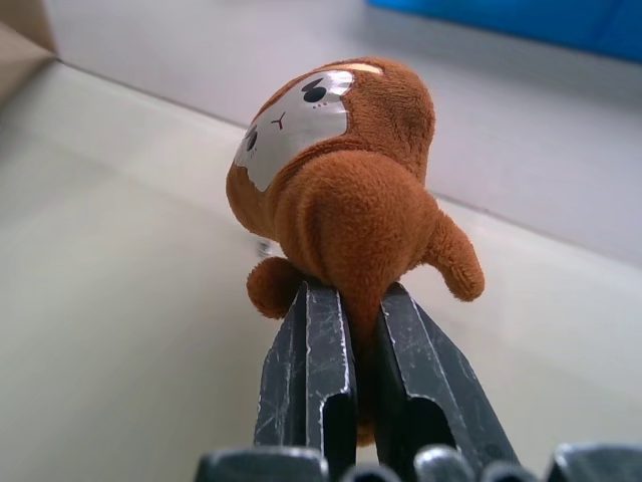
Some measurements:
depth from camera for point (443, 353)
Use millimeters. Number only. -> 66
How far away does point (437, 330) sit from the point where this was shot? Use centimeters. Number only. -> 7.1
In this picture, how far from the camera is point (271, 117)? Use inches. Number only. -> 4.4
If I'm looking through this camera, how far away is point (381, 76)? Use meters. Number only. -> 0.112
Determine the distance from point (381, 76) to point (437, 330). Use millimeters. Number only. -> 75
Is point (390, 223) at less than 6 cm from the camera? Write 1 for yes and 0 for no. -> 0
